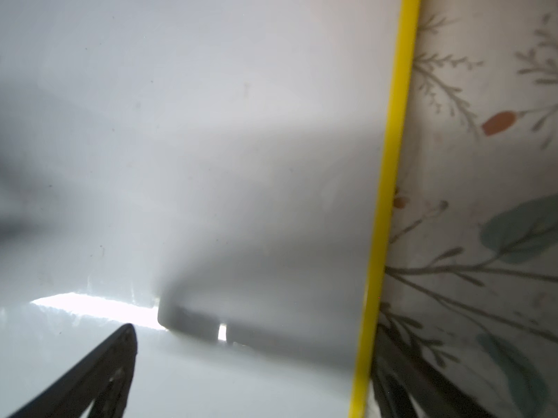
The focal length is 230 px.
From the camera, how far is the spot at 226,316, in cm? About 10.6 cm
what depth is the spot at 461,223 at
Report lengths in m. About 0.088 m
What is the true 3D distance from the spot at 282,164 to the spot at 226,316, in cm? About 6.8 cm
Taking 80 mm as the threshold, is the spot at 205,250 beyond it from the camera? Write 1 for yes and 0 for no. 1
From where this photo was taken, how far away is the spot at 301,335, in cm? About 10.5 cm
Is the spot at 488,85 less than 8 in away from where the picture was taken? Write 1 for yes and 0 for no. 1
